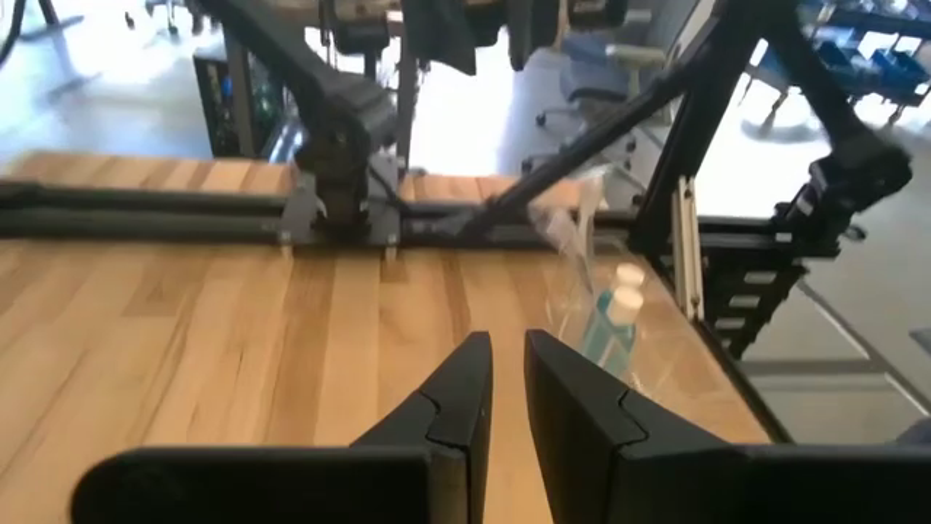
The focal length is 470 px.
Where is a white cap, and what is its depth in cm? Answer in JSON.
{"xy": [626, 304], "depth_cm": 35.0}
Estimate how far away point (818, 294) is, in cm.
210.7
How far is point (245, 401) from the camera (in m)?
0.35
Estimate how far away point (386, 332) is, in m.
0.43
